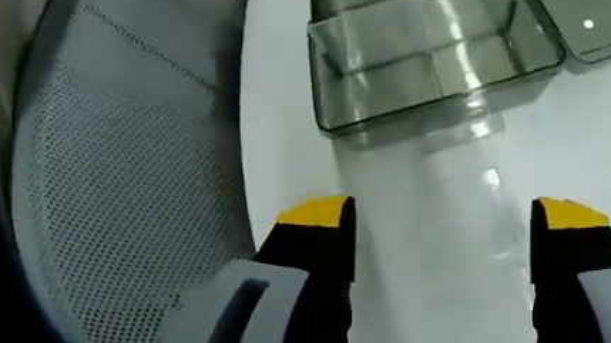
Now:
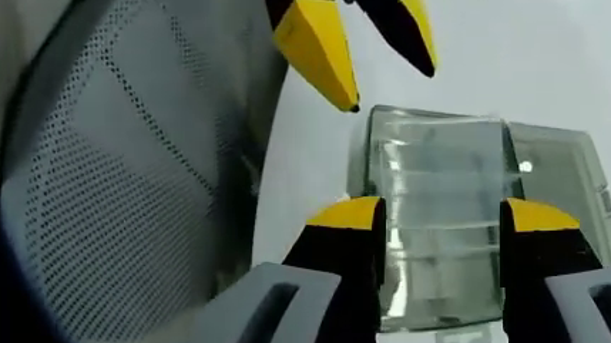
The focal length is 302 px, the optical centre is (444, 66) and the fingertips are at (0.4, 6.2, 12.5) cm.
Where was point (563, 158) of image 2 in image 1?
out of view
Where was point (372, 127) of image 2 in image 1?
out of view
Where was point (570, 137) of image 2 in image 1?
out of view
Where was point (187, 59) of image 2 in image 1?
out of view
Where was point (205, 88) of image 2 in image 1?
[190, 7]
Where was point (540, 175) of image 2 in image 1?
out of view
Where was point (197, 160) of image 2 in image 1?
[191, 63]
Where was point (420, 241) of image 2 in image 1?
[402, 38]
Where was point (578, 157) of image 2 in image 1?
out of view
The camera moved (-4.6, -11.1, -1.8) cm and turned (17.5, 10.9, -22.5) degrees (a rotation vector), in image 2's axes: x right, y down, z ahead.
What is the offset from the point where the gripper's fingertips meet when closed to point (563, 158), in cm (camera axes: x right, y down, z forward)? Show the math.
Same point in image 1: out of view, so can't triangulate
Depth ≈ 27.4 cm
Right of the camera ≈ 11.9 cm
Down from the camera ≈ 9.2 cm
From the fingertips = (right, down, depth) - fingertips = (11.9, 9.2, 27.4) - (0.4, 6.2, 12.5) = (11.5, 3.0, 14.9) cm
Is that point where the fingertips would close? no
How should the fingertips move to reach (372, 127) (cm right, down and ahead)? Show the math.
Same point in image 1: out of view, so can't triangulate
Depth ≈ 21.4 cm
Right of the camera ≈ -5.3 cm
Down from the camera ≈ 4.5 cm
From the fingertips = (right, down, depth) - fingertips = (-5.3, 4.5, 21.4) - (0.4, 6.2, 12.5) = (-5.7, -1.7, 8.9) cm
Is that point where the fingertips would close? no
